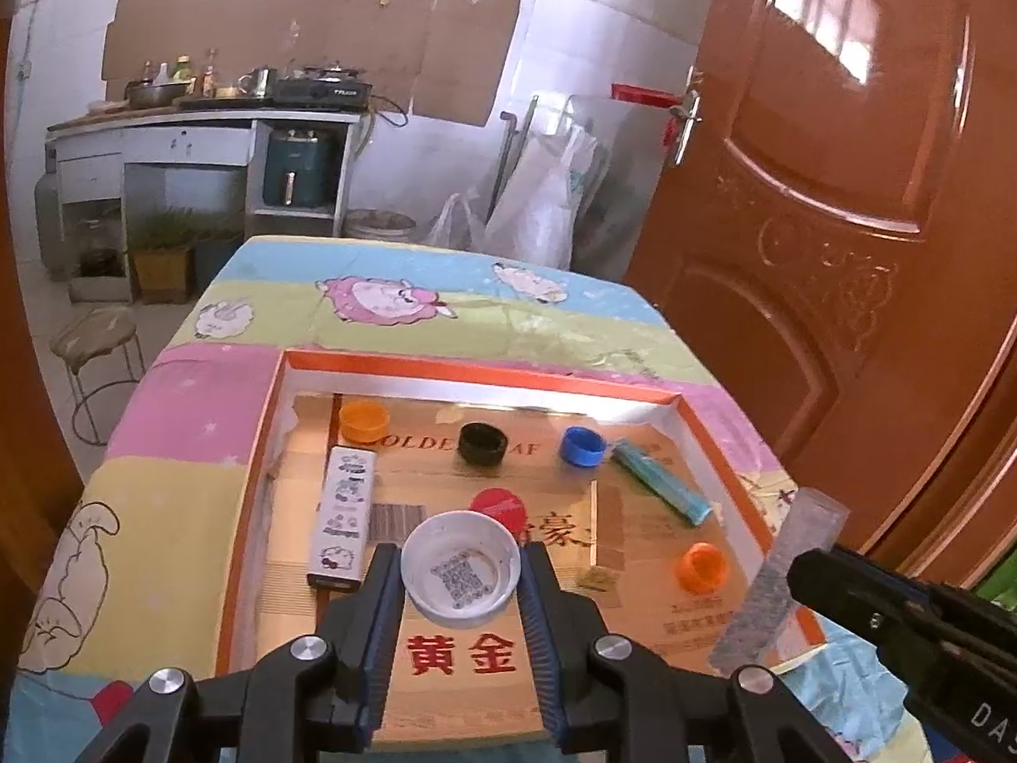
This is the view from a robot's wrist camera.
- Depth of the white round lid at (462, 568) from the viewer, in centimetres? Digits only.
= 11.7
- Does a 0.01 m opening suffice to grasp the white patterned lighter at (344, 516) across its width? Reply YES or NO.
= NO
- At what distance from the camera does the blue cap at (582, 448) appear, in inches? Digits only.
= 12.4
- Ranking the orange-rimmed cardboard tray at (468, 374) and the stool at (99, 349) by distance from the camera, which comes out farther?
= stool
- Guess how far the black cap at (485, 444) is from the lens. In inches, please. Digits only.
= 11.7
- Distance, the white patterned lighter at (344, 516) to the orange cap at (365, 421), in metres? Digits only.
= 0.078
